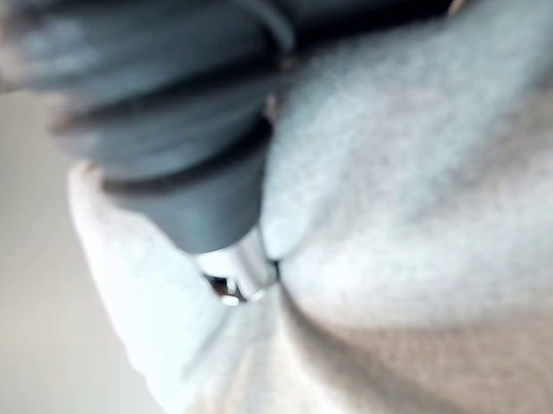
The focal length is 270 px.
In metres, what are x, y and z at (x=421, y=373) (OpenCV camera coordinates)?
(0.035, 0.040, 0.063)

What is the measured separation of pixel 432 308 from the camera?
0.067 m

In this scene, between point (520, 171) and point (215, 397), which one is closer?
point (520, 171)

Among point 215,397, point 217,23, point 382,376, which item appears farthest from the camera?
point 215,397

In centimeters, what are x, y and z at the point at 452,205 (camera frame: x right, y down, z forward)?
(4.3, 0.0, 6.6)

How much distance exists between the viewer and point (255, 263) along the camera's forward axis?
3.03 inches

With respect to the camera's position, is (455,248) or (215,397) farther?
(215,397)

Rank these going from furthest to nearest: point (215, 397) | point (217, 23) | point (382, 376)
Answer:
point (215, 397)
point (382, 376)
point (217, 23)

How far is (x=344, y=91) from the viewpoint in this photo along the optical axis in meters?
0.067

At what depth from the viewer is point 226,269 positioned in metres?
0.074

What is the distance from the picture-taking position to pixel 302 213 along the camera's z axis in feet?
0.238

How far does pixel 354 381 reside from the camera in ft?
0.221

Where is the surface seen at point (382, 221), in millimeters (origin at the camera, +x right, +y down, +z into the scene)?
(27, 4, 68)

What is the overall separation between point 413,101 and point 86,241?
0.106 metres

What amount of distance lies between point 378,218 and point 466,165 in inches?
0.93

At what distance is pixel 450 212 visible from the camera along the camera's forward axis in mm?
67

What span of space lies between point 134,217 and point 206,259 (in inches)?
1.27

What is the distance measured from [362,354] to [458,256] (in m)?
0.035

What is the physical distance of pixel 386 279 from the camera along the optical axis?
73mm

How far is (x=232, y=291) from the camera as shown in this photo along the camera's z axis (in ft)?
0.264

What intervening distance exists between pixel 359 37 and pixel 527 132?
45 millimetres

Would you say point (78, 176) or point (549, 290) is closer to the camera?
point (549, 290)

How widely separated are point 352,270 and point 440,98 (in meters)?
0.048
